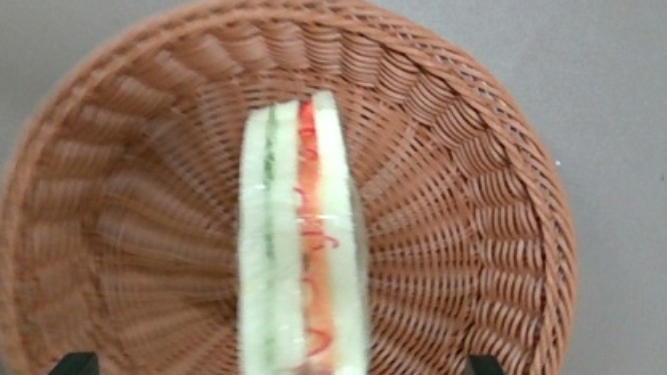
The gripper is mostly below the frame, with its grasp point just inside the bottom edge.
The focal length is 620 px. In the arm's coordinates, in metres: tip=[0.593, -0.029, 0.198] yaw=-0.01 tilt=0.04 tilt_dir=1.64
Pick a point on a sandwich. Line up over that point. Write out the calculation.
Sandwich: pixel (302, 238)
Where the gripper would land: (302, 267)
Gap right in the image ≈ 0.000 m
Gap up in the image ≈ 0.010 m
Image right, in the arm's axes = (cos(yaw), sin(yaw)) = (cos(-0.01), sin(-0.01)) = (1.000, -0.010)
Image up, in the arm's axes = (-sin(yaw), cos(yaw)) = (0.010, 1.000)
Move = gap right · image right + gap up · image up = 0.000 · (1.000, -0.010) + 0.010 · (0.010, 1.000) = (0.000, 0.010) m
Target = tip + move = (0.593, -0.029) + (0.000, 0.010) = (0.593, -0.019) m
Length of the move = √(0.000² + 0.010²) = 0.010 m
Lined up before the move (within 0.02 m)? 0.010 < 0.02, so yes
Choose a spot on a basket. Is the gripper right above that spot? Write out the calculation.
Basket: pixel (473, 142)
Where the gripper would land: (302, 267)
Gap right in the image ≈ 0.085 m
Gap up in the image ≈ 0.044 m
Image right, in the arm's axes = (cos(yaw), sin(yaw)) = (cos(-0.01), sin(-0.01)) = (1.000, -0.010)
Image up, in the arm's axes = (-sin(yaw), cos(yaw)) = (0.010, 1.000)
Move = gap right · image right + gap up · image up = 0.085 · (1.000, -0.010) + 0.044 · (0.010, 1.000) = (0.085, 0.043) m
Target = tip + move = (0.593, -0.029) + (0.085, 0.043) = (0.678, 0.014) m
Length of the move = √(0.085² + 0.043²) = 0.095 m
Lined up (within 0.02 m)? 0.095 ≥ 0.02, so no
